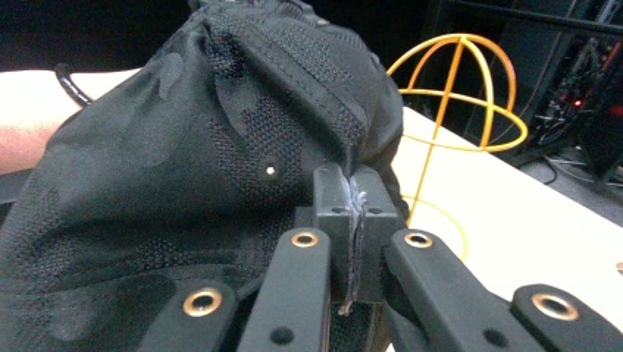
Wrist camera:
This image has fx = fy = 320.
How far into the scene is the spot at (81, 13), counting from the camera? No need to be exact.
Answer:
0.7 metres
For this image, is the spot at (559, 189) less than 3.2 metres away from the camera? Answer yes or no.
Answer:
yes
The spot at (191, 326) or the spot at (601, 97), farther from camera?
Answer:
the spot at (601, 97)
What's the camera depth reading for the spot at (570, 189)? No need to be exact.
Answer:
1.6 metres
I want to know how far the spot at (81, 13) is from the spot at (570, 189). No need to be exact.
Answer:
2.1 metres
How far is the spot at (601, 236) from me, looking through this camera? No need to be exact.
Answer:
0.5 metres
